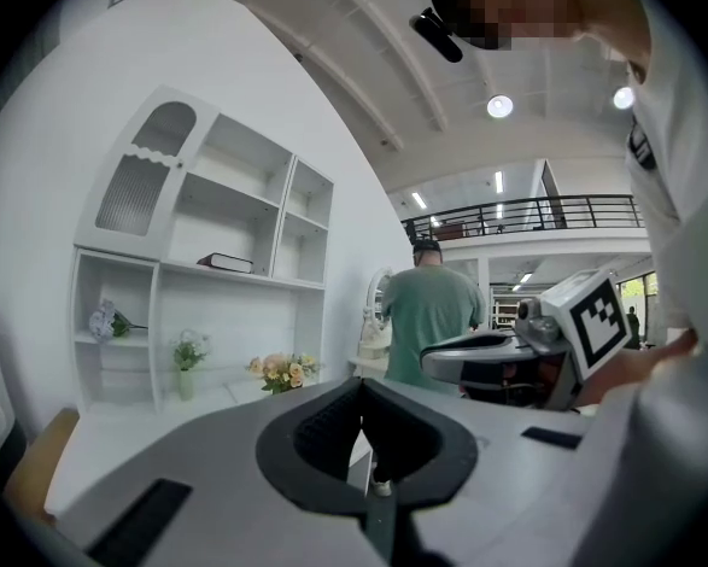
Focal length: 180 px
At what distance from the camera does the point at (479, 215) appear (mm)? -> About 3783 millimeters.
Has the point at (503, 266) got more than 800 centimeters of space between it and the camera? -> No
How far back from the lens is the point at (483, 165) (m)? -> The point at (483, 165) sits about 3.975 meters away.
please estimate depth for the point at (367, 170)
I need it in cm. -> Roughly 178.5 centimeters from the viewpoint.
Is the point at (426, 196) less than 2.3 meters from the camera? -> No
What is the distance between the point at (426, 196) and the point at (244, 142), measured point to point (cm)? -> approx 615.0 centimeters
